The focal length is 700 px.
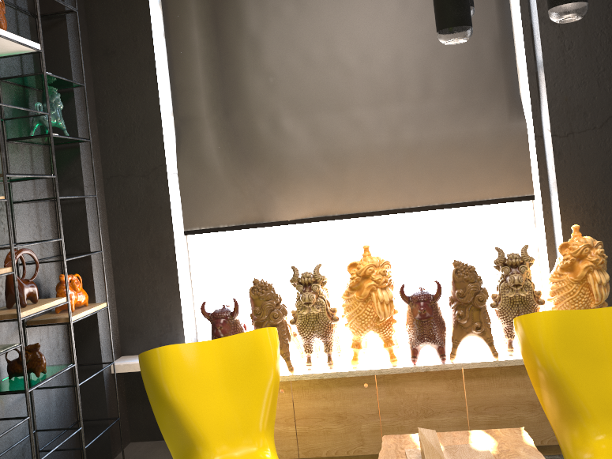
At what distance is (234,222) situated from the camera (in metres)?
4.44

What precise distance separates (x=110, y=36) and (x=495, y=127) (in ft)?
8.21

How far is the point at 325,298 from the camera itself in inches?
149

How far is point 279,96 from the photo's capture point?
14.2 ft

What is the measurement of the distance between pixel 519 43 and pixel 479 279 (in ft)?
5.24

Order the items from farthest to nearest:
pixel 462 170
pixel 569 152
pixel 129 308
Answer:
pixel 129 308 → pixel 462 170 → pixel 569 152

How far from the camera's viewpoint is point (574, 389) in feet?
9.54

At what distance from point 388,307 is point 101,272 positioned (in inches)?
73.3

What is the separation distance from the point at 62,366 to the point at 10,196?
0.95 metres

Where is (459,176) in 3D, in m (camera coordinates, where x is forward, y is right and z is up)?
(4.24, 0.93, 0.32)

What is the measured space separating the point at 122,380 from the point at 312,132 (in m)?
2.01

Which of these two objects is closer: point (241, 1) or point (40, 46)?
point (40, 46)

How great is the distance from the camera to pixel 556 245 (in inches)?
164

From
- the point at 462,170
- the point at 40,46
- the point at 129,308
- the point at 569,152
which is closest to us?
the point at 40,46

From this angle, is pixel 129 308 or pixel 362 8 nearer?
pixel 362 8

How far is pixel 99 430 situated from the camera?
432 centimetres

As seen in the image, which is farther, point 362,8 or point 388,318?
point 362,8

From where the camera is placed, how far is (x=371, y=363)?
3868 millimetres

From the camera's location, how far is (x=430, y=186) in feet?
14.0

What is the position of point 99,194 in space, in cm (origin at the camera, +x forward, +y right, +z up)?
(445, -132, 22)

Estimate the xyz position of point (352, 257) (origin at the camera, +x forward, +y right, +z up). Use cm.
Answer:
(464, 31, -19)

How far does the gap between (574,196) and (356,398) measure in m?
1.66

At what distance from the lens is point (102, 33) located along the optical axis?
445cm
